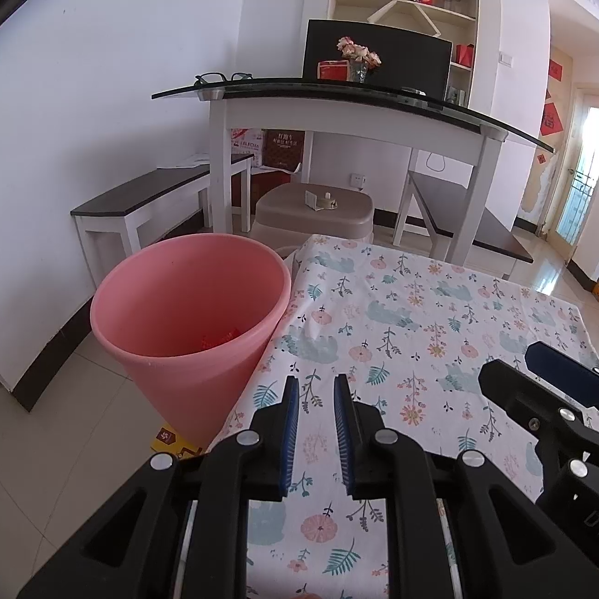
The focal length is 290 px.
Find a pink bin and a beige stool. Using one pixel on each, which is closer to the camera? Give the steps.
Pink bin: pixel (187, 290), depth ≈ 36.7 cm
Beige stool: pixel (284, 223), depth ≈ 58.1 cm
Comparison: 36.7 < 58.1
Answer: pink bin
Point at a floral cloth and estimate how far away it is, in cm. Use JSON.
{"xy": [412, 327], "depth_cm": 31.1}
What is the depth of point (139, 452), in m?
0.572
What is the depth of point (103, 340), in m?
0.195
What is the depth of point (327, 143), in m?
1.490
